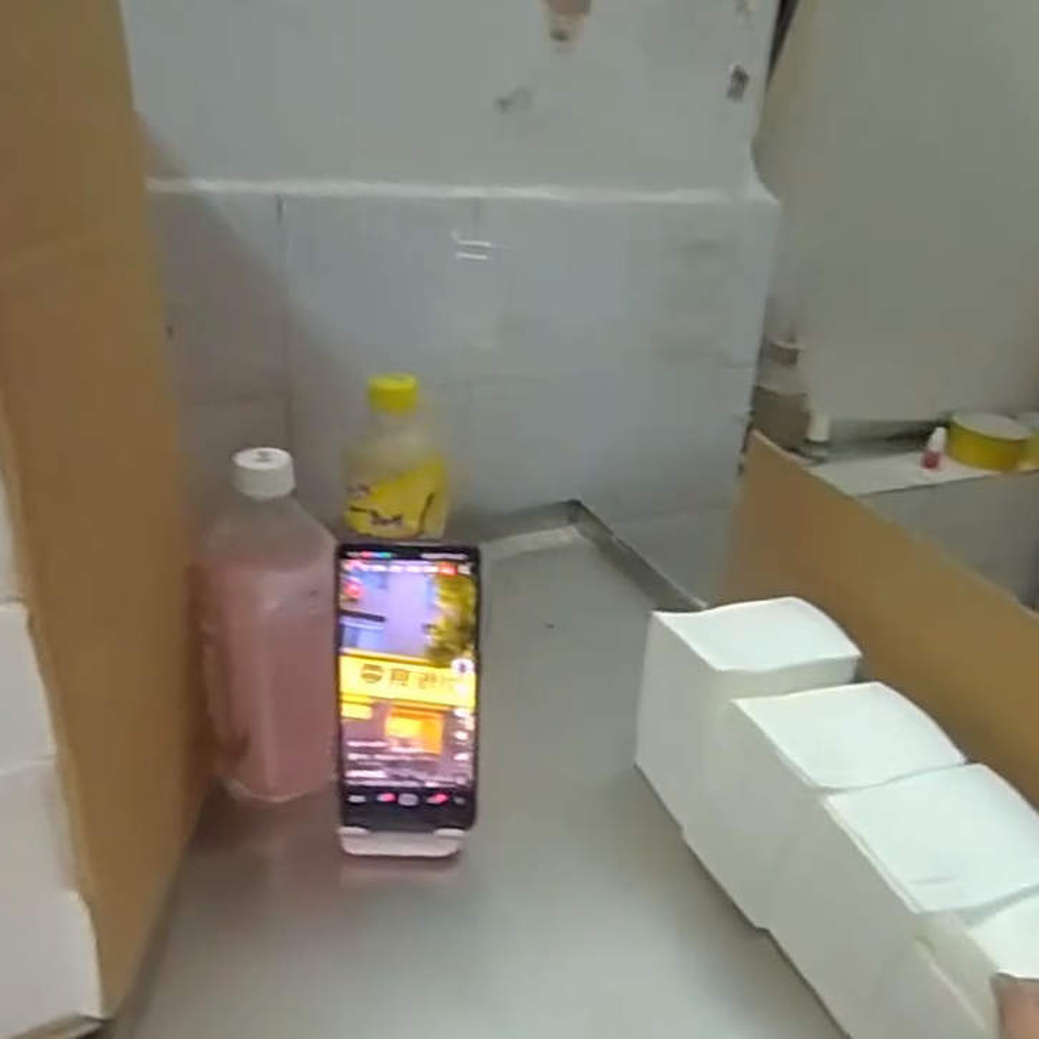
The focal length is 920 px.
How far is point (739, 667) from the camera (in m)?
0.502
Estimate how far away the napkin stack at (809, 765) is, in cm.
48.8
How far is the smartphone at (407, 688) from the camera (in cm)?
49.4
